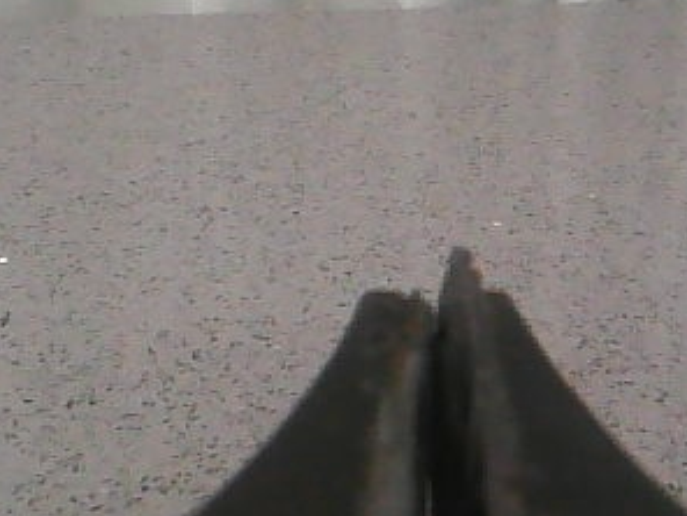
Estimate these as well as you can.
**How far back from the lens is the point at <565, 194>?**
0.506 m

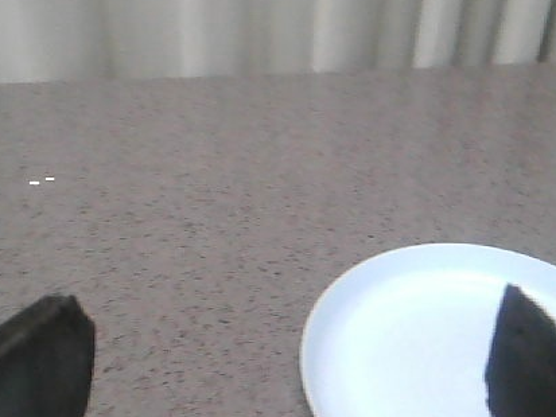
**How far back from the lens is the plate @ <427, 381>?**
0.350 m

